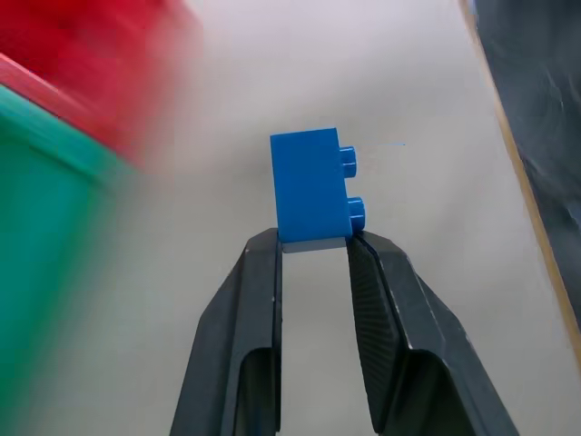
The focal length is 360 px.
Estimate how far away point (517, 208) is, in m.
0.175
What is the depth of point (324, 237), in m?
0.090
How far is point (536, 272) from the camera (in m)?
0.156
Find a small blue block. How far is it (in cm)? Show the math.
Pixel: (311, 187)
Edges: (311, 131), (324, 248)
Span in pixels = √((324 − 311)² + (248 − 131)²) = 118 px
Real span ≈ 3.2 cm
Distance from the camera = focal length × real span / span in pixels = 360 × 3.2 / 118 = 9.8 cm
